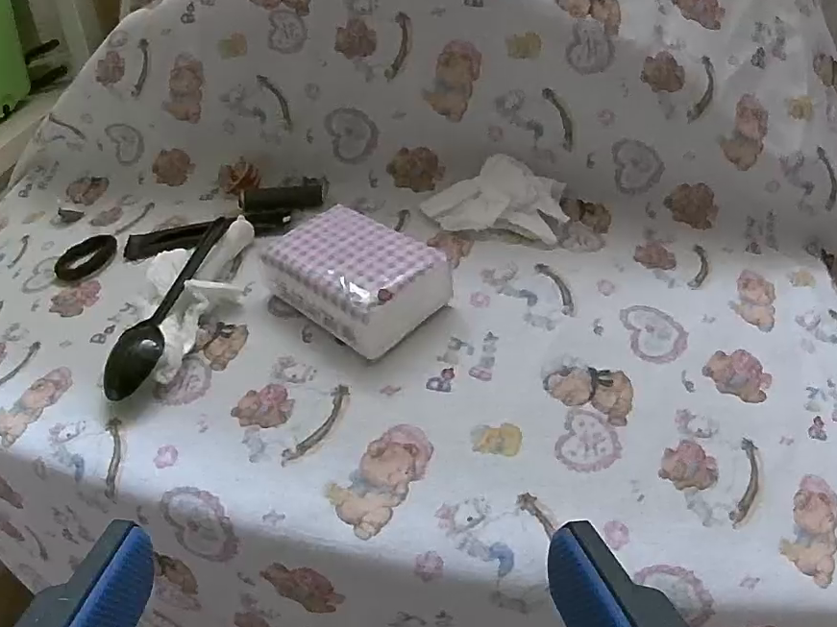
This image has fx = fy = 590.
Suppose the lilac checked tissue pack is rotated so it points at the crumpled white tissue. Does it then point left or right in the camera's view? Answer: left
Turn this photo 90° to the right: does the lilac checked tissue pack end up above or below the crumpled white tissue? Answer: below
